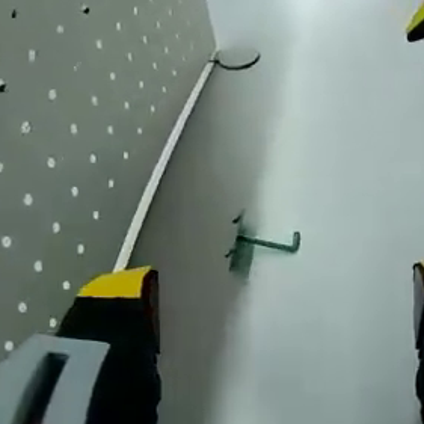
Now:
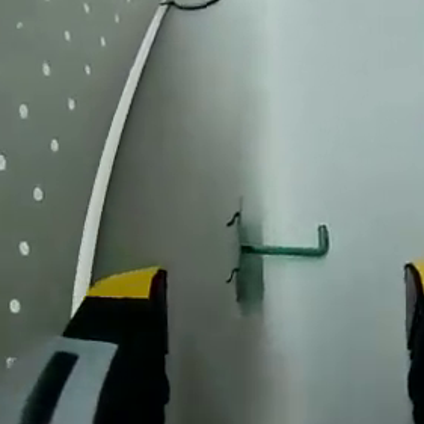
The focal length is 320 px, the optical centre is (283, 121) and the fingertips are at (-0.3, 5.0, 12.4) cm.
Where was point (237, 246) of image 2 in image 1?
[236, 235]
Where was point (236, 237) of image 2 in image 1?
[237, 230]
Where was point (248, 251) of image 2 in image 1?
[243, 240]
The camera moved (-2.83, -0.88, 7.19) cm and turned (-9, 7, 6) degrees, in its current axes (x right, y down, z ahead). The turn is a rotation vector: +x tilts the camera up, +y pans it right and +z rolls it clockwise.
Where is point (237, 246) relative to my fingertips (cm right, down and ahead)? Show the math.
Match in image 1: (236, 235)
Lens distortion: small
Without the rotation = (236, 235) rotated by (9, -7, -6) degrees = (208, 189)
Shift in y = 189 - 246 = -57 px
Pixels from centre = 189 - 121 = 68 px
Depth = (focal length · move down - pixels from centre · move ahead) / shift = (320 · (-0.88) - 68 · 7.19) / (-57) = (-281.6 - 488.92) / (-57) = -770.52 / (-57) = 13.5 cm
Right of the camera ≈ -2.1 cm
Down from the camera ≈ 5.6 cm
Offset = (right, down, depth) - fingertips = (-2.1, 5.6, 13.5) - (-0.3, 5.0, 12.4) = (-1.8, 0.6, 1.1) cm
Between the fingers? maybe
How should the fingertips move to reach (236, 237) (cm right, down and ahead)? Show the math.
Match in image 1: (237, 230)
Lens distortion: small
Without the rotation = (237, 230) rotated by (9, -7, -6) degrees = (208, 184)
Shift in y = 184 - 237 = -53 px
Pixels from centre = 184 - 121 = 63 px
Depth = (focal length · move down - pixels from centre · move ahead) / shift = (320 · (-0.88) - 63 · 7.19) / (-53) = (-281.6 - 452.97) / (-53) = -734.57 / (-53) = 13.9 cm
Right of the camera ≈ -2.2 cm
Down from the camera ≈ 5.4 cm
Offset = (right, down, depth) - fingertips = (-2.2, 5.4, 13.9) - (-0.3, 5.0, 12.4) = (-1.9, 0.4, 1.5) cm
Between the fingers? maybe
